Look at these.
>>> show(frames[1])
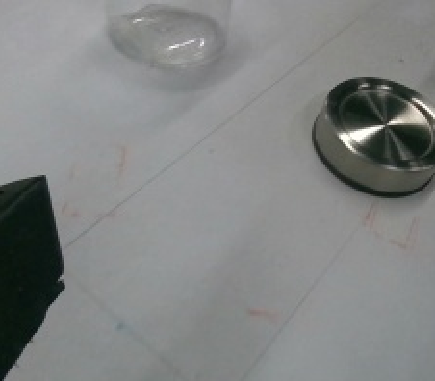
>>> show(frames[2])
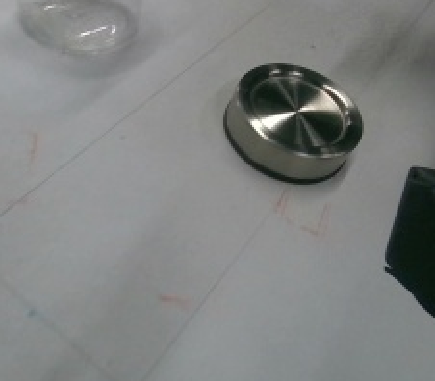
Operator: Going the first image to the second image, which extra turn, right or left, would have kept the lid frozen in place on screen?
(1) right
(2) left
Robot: 2
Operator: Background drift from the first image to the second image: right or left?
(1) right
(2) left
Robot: 2
